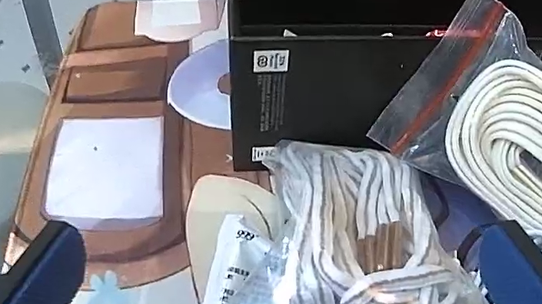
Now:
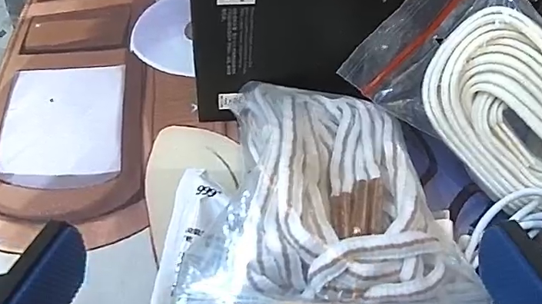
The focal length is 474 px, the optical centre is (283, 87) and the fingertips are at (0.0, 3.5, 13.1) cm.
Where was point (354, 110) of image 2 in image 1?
[376, 162]
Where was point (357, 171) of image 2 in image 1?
[379, 216]
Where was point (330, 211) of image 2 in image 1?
[357, 252]
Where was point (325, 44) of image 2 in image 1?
[352, 107]
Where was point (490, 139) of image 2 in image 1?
[510, 179]
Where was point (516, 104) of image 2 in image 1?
[532, 146]
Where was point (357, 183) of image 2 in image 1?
[379, 226]
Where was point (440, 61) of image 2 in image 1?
[460, 115]
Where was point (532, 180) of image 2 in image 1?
out of view
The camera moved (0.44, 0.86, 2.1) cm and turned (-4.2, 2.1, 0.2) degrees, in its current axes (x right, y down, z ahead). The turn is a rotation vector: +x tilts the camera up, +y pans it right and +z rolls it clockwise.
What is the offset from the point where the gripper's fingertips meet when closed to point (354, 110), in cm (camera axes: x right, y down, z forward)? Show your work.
Match in image 1: (376, 162)
Lens distortion: too large to triangulate
Depth: about 16.0 cm
Right of the camera = (x - centre x) * depth / focal length = (354 - 283) * 16.0 / 474 = 2.4 cm
Down from the camera = (y - centre y) * depth / focal length = (110 - 87) * 16.0 / 474 = 0.8 cm
From the fingertips = (right, down, depth) - fingertips = (2.4, 0.8, 16.0) - (0.0, 3.5, 13.1) = (2.4, -2.7, 2.9) cm
If I closed now, would that point be between the fingertips? no
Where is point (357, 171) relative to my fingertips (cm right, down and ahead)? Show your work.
Match in image 1: (379, 216)
Lens distortion: too large to triangulate
Depth: about 13.4 cm
Right of the camera = (x - centre x) * depth / focal length = (357 - 283) * 13.4 / 474 = 2.1 cm
Down from the camera = (y - centre y) * depth / focal length = (171 - 87) * 13.4 / 474 = 2.4 cm
From the fingertips = (right, down, depth) - fingertips = (2.1, 2.4, 13.4) - (0.0, 3.5, 13.1) = (2.1, -1.1, 0.3) cm
If I closed now, would that point be between the fingertips? maybe
